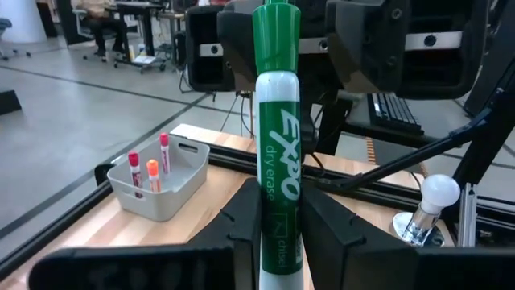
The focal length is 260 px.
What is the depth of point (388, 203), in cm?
60.1
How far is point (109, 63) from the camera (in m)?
4.377
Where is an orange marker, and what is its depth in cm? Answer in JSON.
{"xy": [153, 165], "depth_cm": 47.5}
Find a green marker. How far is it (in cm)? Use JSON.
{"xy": [276, 17], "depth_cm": 9.1}
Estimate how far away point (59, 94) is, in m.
3.124
